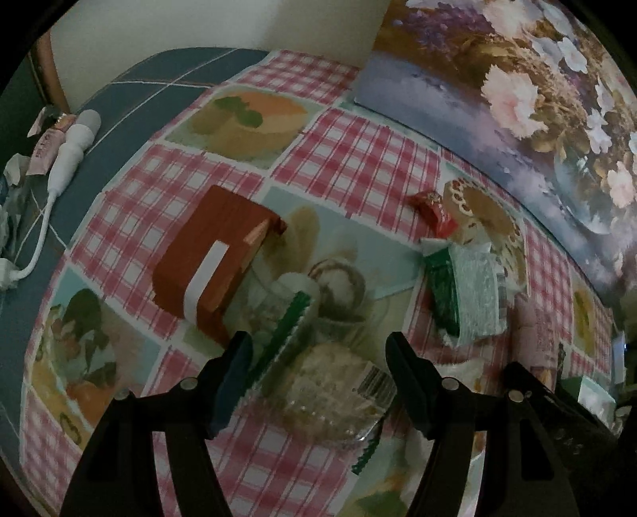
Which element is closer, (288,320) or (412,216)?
(288,320)

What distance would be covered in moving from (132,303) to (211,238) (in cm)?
7.0

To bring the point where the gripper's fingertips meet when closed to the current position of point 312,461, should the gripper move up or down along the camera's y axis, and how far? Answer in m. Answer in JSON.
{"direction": "down", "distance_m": 0.068}

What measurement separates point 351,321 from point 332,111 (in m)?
0.198

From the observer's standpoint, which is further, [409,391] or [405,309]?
[405,309]

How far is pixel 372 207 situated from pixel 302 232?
0.054 m

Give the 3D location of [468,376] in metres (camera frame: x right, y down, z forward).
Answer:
(0.092, 0.063, 0.118)

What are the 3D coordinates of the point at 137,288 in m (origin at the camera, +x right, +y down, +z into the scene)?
(-0.110, 0.009, 0.121)

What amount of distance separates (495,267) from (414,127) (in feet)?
0.558

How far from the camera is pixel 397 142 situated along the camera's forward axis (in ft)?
0.648

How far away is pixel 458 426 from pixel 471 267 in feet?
0.338

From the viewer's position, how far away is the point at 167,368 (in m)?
0.109

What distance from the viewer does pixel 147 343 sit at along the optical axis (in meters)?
0.112

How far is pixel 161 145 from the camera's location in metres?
0.160

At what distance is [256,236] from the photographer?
0.390ft

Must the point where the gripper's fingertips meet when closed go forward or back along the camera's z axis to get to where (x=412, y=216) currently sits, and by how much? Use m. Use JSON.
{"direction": "forward", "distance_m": 0.037}

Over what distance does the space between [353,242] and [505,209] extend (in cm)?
18.9

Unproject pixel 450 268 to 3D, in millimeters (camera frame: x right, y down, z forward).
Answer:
(78, -3, 128)

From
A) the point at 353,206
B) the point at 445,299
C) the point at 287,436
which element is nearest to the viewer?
the point at 287,436

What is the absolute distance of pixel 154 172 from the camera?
0.491ft

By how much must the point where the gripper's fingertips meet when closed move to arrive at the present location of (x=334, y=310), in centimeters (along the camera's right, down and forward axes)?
(1.0, -1.4, 0.6)

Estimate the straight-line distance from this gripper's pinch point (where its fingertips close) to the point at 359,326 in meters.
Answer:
0.025

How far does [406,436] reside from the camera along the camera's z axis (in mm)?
115

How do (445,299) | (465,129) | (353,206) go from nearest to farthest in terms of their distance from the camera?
(445,299)
(353,206)
(465,129)

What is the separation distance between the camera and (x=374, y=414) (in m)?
0.098

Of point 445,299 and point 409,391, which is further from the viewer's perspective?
point 445,299

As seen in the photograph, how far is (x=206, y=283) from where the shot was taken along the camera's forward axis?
0.105m
